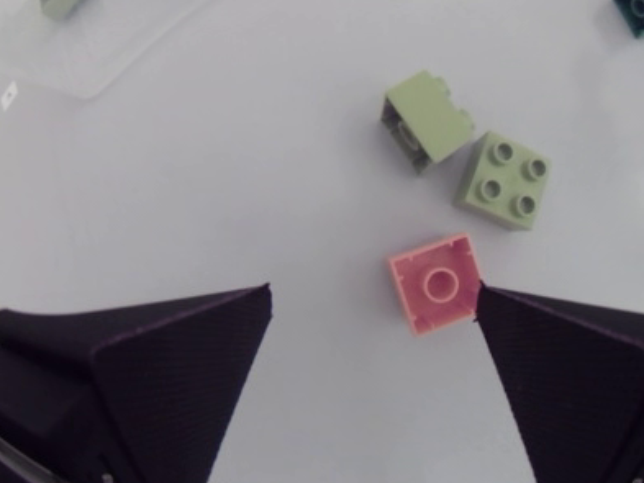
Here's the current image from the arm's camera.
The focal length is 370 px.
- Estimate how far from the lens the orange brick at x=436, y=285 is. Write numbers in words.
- five inches
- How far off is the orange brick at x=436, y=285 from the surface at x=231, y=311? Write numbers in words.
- three inches
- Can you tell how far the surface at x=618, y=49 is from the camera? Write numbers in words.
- five inches
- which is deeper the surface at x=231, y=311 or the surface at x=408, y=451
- the surface at x=408, y=451
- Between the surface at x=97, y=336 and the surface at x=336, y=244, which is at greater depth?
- the surface at x=336, y=244
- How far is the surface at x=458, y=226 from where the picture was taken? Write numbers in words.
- six inches
